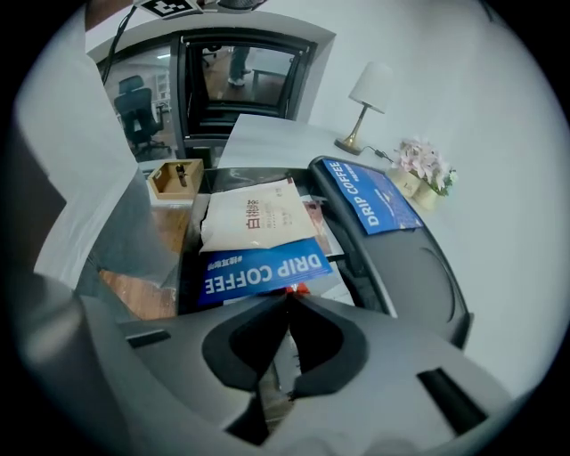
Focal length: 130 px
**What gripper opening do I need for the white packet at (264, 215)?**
That'd be about 9.6 cm.

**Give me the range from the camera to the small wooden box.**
Close to 98.0 cm.

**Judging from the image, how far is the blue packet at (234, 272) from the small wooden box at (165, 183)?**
It comes to 147.8 cm.

